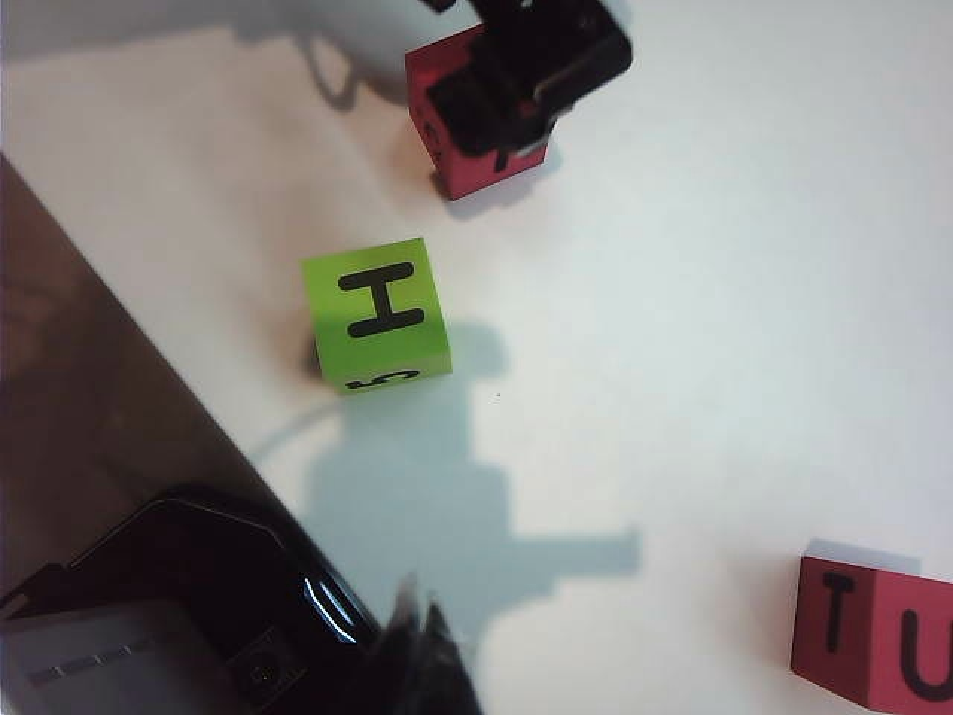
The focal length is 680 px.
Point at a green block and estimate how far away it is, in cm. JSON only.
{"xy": [373, 297], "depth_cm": 27.1}
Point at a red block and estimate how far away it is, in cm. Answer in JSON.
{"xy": [871, 626], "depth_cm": 25.3}
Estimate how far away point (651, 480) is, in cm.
31.1
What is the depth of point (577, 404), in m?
0.32
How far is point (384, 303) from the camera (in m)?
0.27
